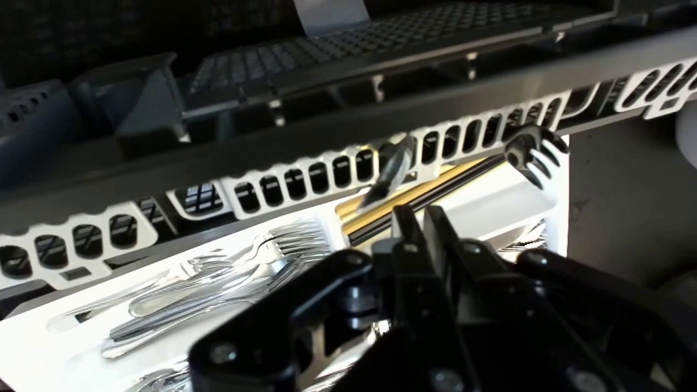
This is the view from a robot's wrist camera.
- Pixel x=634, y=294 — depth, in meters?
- ~0.104 m
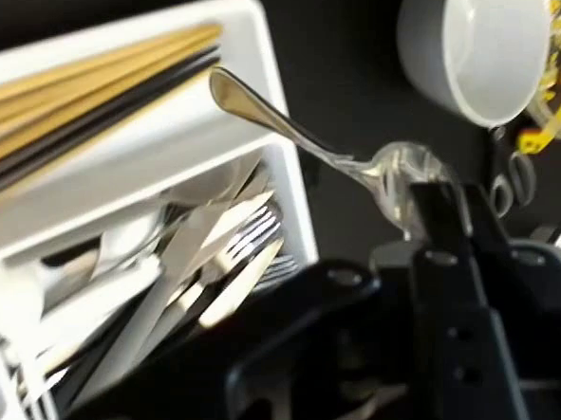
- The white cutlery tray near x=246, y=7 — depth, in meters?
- ~0.443 m
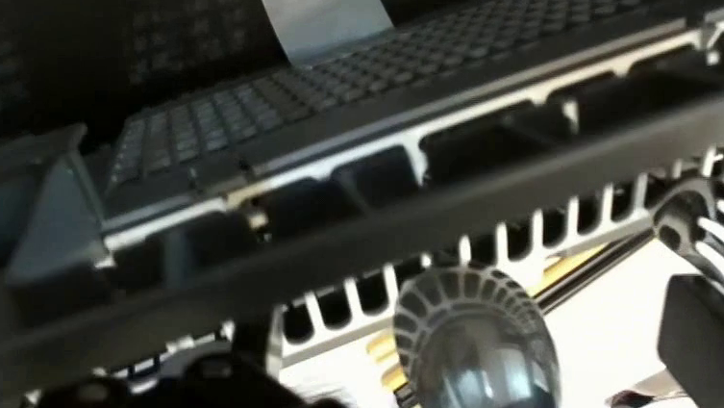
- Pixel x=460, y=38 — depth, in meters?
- ~0.255 m
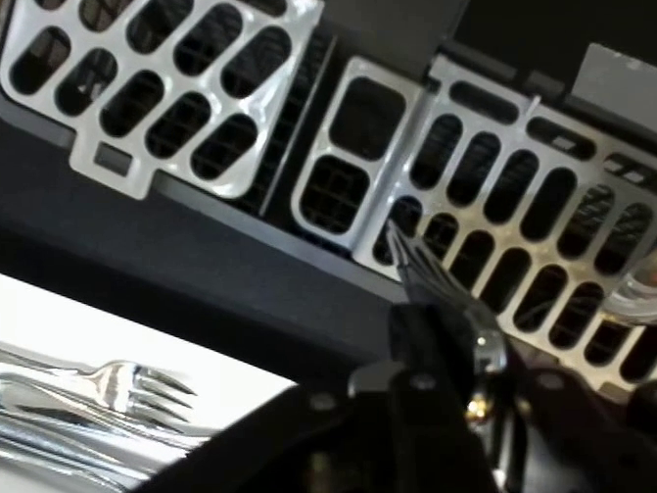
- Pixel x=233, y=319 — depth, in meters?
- ~0.355 m
